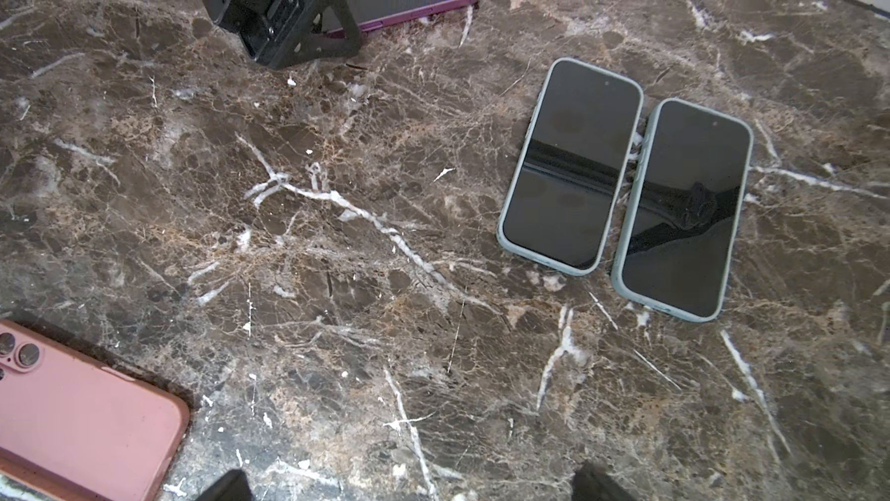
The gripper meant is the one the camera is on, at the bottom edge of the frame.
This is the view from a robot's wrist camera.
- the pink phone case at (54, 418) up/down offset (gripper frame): Down by 7.5 cm
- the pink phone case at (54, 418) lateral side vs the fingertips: Left
